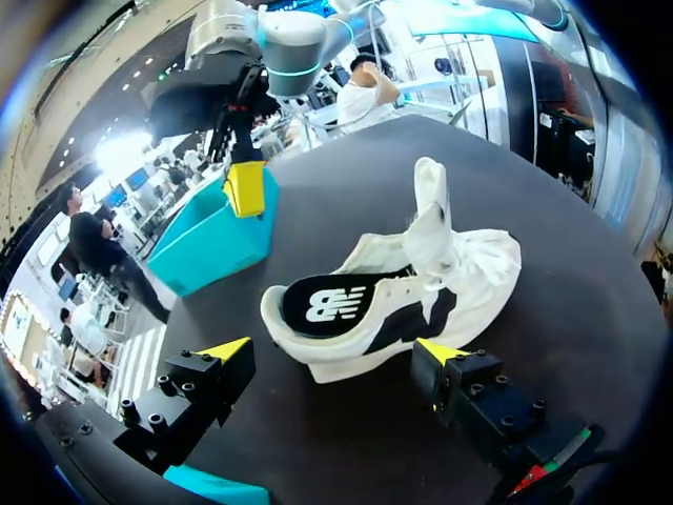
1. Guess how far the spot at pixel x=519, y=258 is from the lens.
About 7.2 inches.
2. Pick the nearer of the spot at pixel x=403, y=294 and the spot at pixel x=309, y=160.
The nearer one is the spot at pixel x=403, y=294.
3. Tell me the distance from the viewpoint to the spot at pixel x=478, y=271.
Its depth is about 6.8 inches.
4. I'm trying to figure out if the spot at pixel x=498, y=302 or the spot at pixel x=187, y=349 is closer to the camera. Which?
The spot at pixel x=498, y=302 is closer to the camera.
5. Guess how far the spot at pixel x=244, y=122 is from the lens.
Somewhere near 5.8 inches.
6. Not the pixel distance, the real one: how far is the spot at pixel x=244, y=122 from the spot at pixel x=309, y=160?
My estimate is 27.2 inches.
